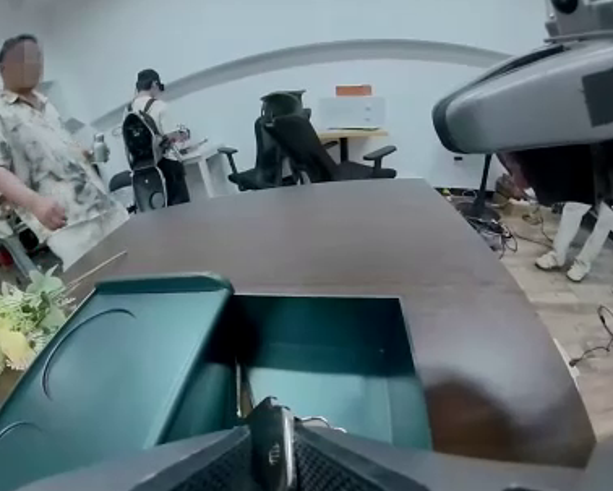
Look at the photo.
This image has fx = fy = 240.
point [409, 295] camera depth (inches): 9.6
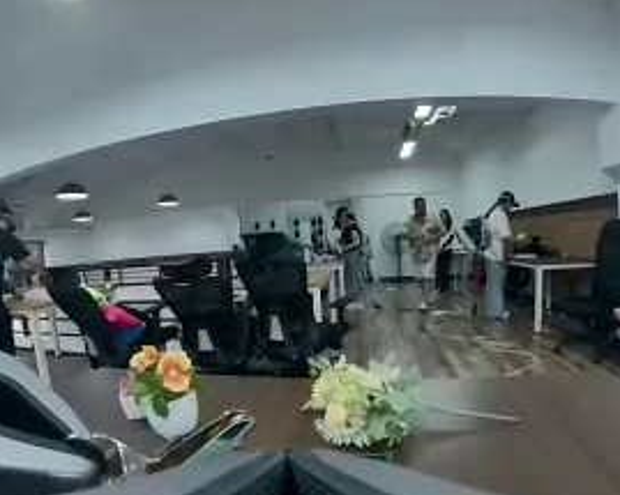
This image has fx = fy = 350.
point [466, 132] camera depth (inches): 195.9
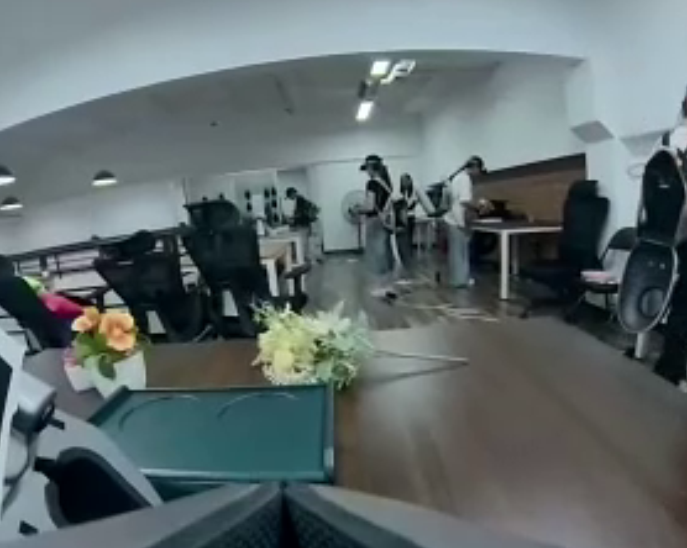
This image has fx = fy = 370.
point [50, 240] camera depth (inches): 161.0
